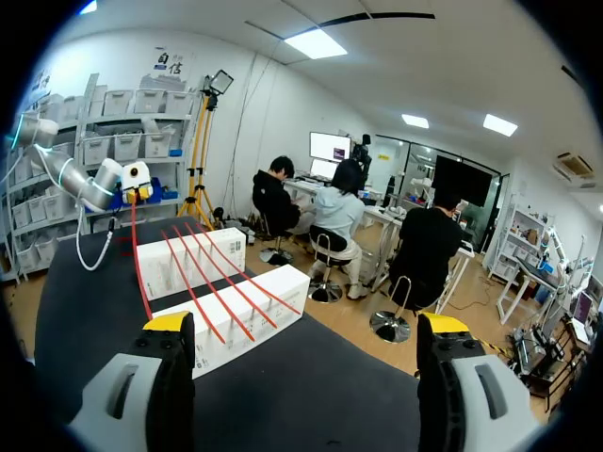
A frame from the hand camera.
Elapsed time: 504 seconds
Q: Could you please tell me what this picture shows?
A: It shows a robotics workspace where a dark table holds white boxes with long red strips across them, while people sit at desks in the background.
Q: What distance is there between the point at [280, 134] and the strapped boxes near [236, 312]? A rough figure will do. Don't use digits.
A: three hundred nineteen centimetres
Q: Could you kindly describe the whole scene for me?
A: A wide-angle view looks across a dark table with white boxes and long red strips, with a robot arm reaching in from the left and gripper fingers at the bottom edge. Behind it, three people sit on stools at desks with their backs mostly to the camera. Shelves of bins and a yellow tripod stand on the left, and more equipment fills the right side of the bright room.
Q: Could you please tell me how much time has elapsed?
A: The elapsed time is 504 seconds.
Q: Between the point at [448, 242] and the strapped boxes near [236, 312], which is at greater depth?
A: the point at [448, 242]
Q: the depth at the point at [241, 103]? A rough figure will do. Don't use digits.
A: two hundred twenty-two centimetres
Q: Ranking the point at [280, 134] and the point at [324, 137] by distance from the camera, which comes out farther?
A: the point at [280, 134]
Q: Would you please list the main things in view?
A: White boxes, red strips, dark table, robot arm, gripper fingers, shelves with bins, yellow tripod, seated people, desks, monitors.
